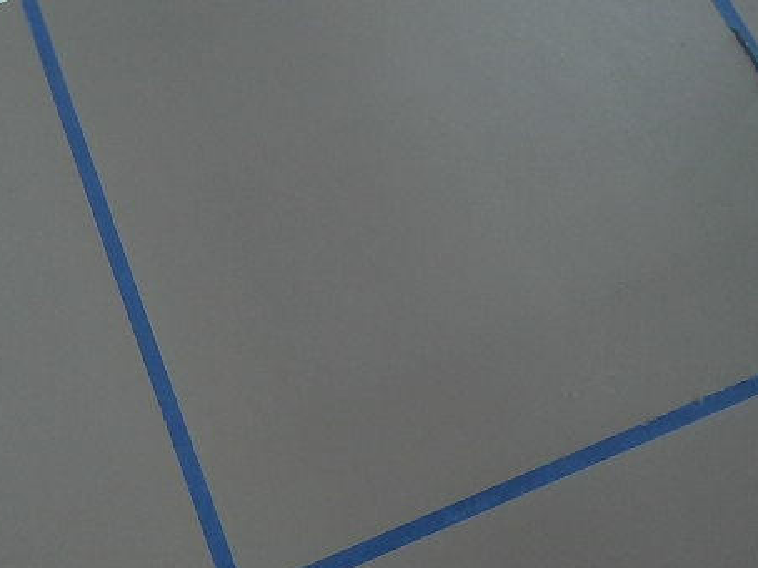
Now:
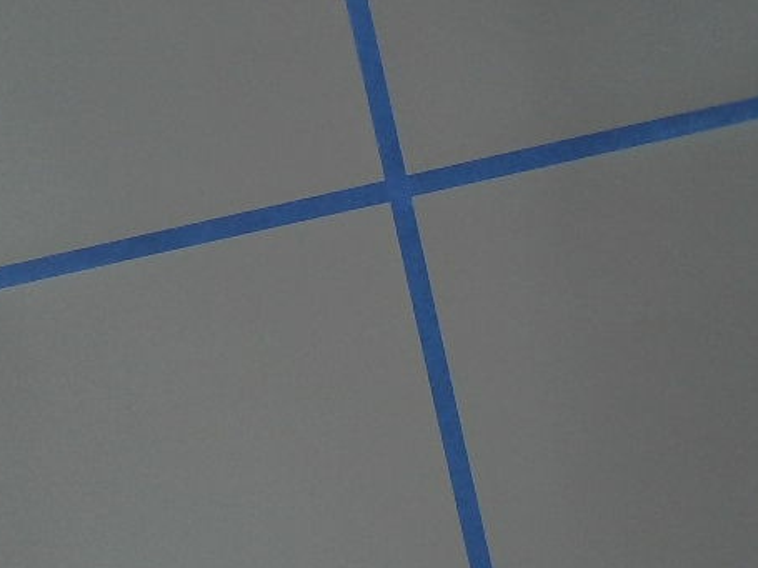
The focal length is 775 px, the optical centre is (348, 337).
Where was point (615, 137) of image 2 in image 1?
[414, 528]
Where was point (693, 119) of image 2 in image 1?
[475, 501]
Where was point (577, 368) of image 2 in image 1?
out of view
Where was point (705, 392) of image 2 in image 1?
out of view
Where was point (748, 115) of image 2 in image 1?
[519, 491]
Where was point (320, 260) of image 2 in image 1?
out of view
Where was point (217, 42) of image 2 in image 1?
[69, 503]
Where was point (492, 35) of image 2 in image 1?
[297, 460]
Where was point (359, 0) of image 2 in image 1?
[184, 449]
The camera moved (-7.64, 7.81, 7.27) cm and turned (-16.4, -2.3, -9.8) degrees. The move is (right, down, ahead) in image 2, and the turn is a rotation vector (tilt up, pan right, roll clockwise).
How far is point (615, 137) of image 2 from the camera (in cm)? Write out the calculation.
In image 1: (414, 528)
Lens distortion: small
With the camera's turn undone = (414, 528) rotated by (16.4, 2.3, 9.8) degrees = (429, 315)
Disparity in x = 429 - 615 = -186 px
Pixels from centre = 429 - 348 = 81 px
Depth = (focal length × move right - pixels from centre × move ahead) / disparity = (775 × (-7.64) - 81 × 7.27) / (-186) = (-5921 - 588.87) / (-186) = -6509.87 / (-186) = 35.0 cm
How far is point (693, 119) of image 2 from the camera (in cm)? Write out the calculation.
In image 1: (475, 501)
Lens distortion: small
With the camera's turn undone = (475, 501) rotated by (16.4, 2.3, 9.8) degrees = (493, 300)
Disparity in x = 493 - 693 = -200 px
Pixels from centre = 493 - 348 = 145 px
Depth = (focal length × move right - pixels from centre × move ahead) / disparity = (775 × (-7.64) - 145 × 7.27) / (-200) = (-5921 - 1054.15) / (-200) = -6975.15 / (-200) = 34.9 cm
